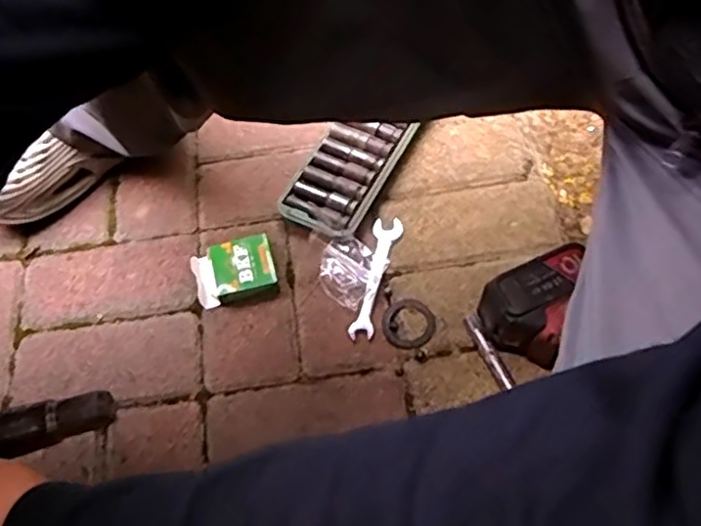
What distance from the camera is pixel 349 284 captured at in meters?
0.701

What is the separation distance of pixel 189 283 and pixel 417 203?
0.272 metres

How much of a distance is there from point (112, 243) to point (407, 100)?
0.429m

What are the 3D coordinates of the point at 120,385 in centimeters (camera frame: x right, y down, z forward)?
(-23.2, 12.4, 67.0)

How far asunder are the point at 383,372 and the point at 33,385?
35.3 centimetres

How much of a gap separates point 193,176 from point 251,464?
58.3 cm

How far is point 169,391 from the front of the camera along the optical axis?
66.8 cm

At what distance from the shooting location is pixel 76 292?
28.75 inches

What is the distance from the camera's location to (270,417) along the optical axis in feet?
2.122

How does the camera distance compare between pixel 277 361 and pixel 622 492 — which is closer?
pixel 622 492

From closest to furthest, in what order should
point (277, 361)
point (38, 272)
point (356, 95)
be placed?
point (356, 95)
point (277, 361)
point (38, 272)

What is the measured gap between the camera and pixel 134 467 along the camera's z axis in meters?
0.631

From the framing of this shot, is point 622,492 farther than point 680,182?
No

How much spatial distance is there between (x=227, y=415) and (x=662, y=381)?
49.6cm

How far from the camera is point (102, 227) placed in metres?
0.771

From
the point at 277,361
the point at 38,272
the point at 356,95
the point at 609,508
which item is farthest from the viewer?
the point at 38,272

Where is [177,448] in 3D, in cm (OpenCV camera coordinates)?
(-16.6, 17.8, 63.8)

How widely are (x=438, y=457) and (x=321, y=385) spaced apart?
16.50 inches

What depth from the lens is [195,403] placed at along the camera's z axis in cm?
66.1

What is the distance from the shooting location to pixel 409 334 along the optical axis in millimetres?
680

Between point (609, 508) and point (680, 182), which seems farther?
point (680, 182)

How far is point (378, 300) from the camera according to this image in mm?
701

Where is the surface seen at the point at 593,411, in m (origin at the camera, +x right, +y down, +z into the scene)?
(0.086, 0.053, 0.236)
